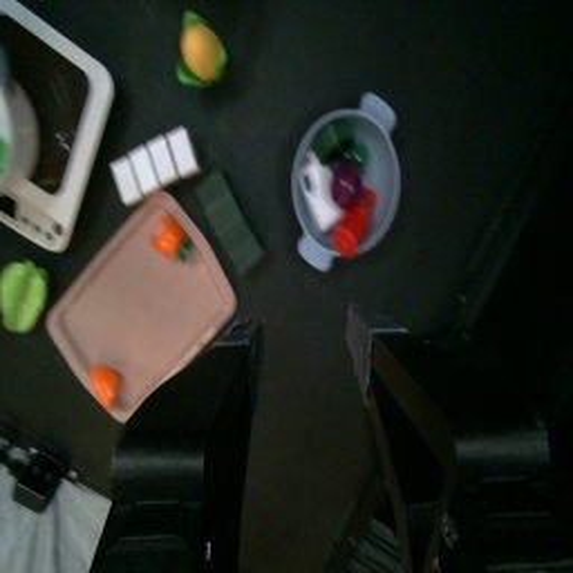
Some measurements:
Please tell me the depth of the dark block at (220,224) as seen from the camera. I need it in centimeters. -> 41 centimetres.
Work out how far pixel (32,34) is from the dark block at (220,224). I need it in centimeters. -> 25 centimetres.
Using depth, how far is pixel (48,146) from pixel (151,97) in centimeters? -> 12 centimetres.
